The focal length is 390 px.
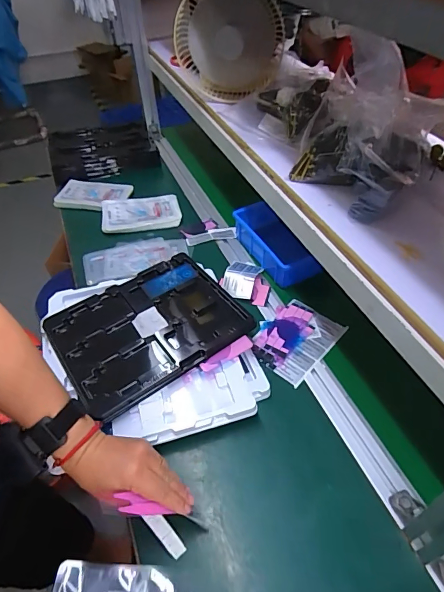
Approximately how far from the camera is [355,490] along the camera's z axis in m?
0.496

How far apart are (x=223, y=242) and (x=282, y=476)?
47.6 cm

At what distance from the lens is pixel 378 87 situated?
0.380 m

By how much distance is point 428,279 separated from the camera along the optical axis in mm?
438

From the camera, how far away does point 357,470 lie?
20.15 inches

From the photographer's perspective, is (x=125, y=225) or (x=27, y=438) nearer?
(x=27, y=438)

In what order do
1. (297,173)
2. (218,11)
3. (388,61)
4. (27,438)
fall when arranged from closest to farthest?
(388,61) → (27,438) → (297,173) → (218,11)

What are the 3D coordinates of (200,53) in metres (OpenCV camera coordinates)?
(-0.039, -0.437, 0.708)

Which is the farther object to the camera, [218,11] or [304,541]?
[218,11]

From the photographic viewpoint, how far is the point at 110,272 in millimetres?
790

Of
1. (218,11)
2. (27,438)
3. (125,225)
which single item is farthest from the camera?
(125,225)

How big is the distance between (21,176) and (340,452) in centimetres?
256.0

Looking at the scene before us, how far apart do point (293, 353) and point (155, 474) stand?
0.297 m

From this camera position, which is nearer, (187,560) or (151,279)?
(187,560)

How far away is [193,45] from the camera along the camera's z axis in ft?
2.287

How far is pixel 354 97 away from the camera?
0.436 meters

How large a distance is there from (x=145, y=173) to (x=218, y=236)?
36.3 centimetres

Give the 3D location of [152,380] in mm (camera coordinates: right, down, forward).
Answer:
(-99, 121, 562)

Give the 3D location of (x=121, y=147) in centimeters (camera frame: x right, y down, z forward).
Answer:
(-27.4, -40.4, 106.7)

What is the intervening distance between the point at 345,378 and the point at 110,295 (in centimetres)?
41.1

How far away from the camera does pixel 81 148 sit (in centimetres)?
107.4

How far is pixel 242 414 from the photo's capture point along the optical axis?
538 mm

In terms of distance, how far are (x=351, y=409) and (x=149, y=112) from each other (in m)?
0.995
